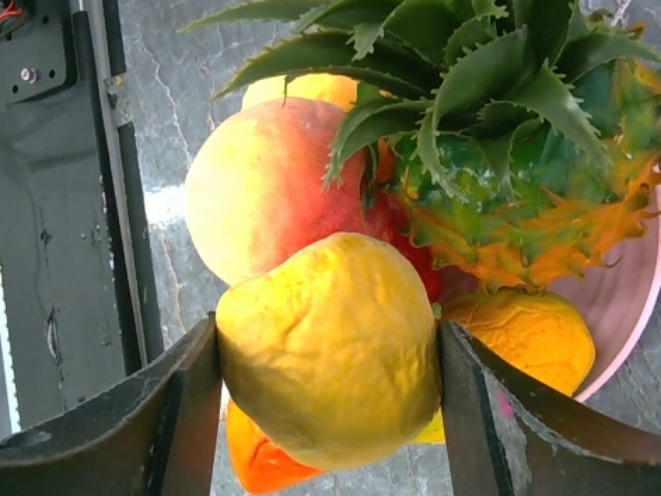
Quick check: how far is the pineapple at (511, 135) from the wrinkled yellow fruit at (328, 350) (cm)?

7

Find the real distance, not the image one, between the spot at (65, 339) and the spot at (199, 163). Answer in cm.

28

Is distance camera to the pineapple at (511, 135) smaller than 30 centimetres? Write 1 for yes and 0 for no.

1

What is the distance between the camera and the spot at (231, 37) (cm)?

34

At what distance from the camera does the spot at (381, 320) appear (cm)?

13

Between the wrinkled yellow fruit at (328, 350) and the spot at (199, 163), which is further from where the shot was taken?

spot at (199, 163)

